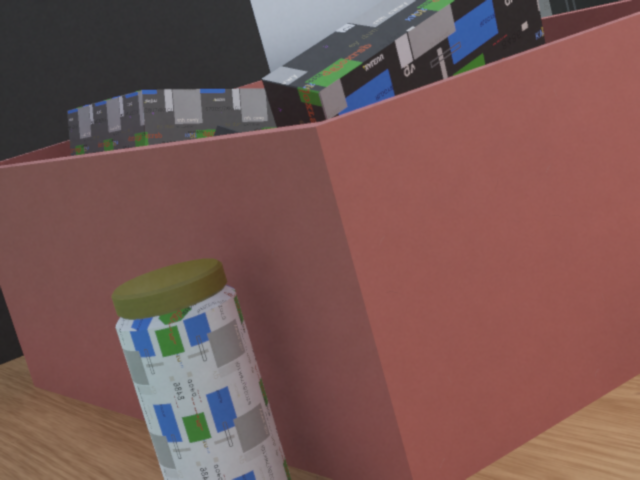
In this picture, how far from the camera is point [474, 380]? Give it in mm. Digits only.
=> 667
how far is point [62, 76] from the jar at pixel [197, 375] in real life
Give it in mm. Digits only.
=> 736
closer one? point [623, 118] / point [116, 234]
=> point [623, 118]
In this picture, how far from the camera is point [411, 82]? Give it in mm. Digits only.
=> 794
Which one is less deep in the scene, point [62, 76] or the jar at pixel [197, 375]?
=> jar at pixel [197, 375]
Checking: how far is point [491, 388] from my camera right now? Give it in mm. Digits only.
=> 675
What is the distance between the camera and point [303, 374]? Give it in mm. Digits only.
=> 702
